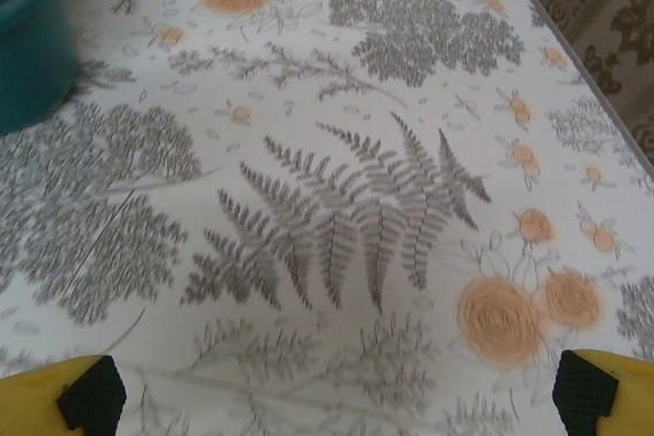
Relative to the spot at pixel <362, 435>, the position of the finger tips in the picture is higher.
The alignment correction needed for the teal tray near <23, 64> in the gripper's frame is 12.4 centimetres to the left and 4.8 centimetres up.
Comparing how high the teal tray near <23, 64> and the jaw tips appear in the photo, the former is higher.
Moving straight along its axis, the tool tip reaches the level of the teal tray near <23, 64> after 11.4 centimetres.
